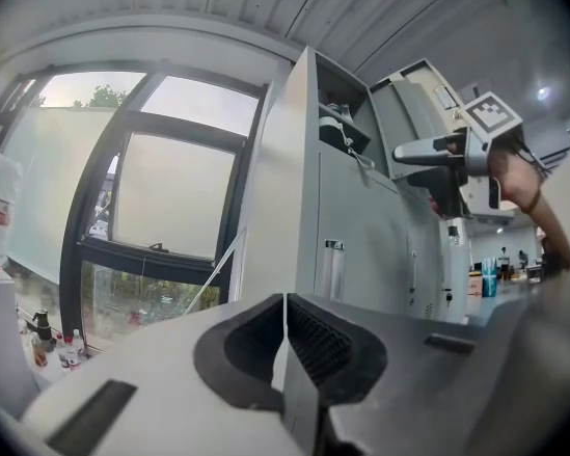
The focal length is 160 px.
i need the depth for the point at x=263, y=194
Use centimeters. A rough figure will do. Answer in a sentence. Its depth is about 43 cm.
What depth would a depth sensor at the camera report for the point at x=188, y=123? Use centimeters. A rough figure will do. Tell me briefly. About 80 cm.
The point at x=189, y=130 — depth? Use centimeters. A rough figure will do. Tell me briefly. 81 cm from the camera.
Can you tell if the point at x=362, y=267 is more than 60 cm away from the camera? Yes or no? No
